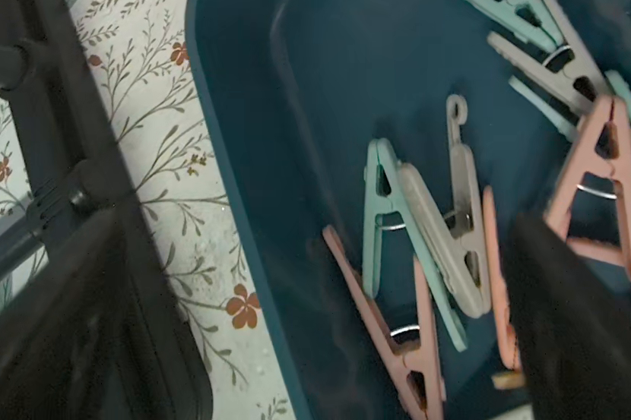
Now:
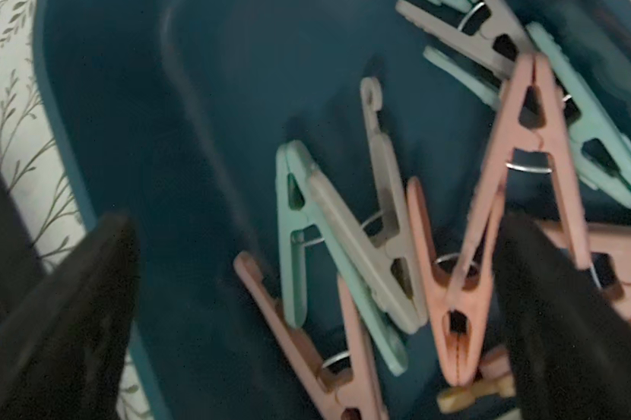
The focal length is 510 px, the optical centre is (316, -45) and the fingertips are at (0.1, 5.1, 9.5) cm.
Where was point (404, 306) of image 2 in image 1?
[473, 293]
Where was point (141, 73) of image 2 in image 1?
[256, 59]
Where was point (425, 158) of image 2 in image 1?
[498, 172]
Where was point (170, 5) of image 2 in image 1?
[282, 6]
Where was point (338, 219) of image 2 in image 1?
[424, 209]
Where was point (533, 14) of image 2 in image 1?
[612, 63]
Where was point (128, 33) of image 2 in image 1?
[250, 25]
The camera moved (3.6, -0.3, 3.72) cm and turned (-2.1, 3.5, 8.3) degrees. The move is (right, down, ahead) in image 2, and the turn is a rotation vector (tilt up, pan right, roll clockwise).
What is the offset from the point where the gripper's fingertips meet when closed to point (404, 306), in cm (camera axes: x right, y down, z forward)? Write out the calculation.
Match in image 1: (473, 293)
Lens distortion: small
With the camera's turn undone = (473, 293) rotated by (2.1, -3.5, -8.3) degrees = (480, 238)
Shift in x = 480 - 404 = 76 px
Pixels from centre = 480 - 316 = 164 px
Depth = (focal length * move right - pixels from centre * move ahead) / shift = (510 * 3.6 - 164 * 3.72) / 76 = (1836 - 610.08) / 76 = 1225.92 / 76 = 16.1 cm
Right of the camera: about 2.8 cm
Down from the camera: about 10.3 cm
Offset = (right, down, depth) - fingertips = (2.8, 10.3, 16.1) - (0.1, 5.1, 9.5) = (2.7, 5.2, 6.6) cm
Would closing now pinch that exact spot? no
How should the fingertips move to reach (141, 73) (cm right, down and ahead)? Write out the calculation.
Match in image 1: (256, 59)
Lens distortion: small
With the camera's turn undone = (256, 59) rotated by (2.1, -3.5, -8.3) degrees = (239, 50)
Shift in x = 239 - 141 = 98 px
Pixels from centre = 239 - 316 = -77 px
Depth = (focal length * move right - pixels from centre * move ahead) / shift = (510 * 3.6 - (-77) * 3.72) / 98 = (1836 - (-286.44)) / 98 = 2122.44 / 98 = 21.7 cm
Right of the camera: about -7.5 cm
Down from the camera: about 4.7 cm
Offset = (right, down, depth) - fingertips = (-7.5, 4.7, 21.7) - (0.1, 5.1, 9.5) = (-7.6, -0.4, 12.2) cm
Would closing now pinch that exact spot? no
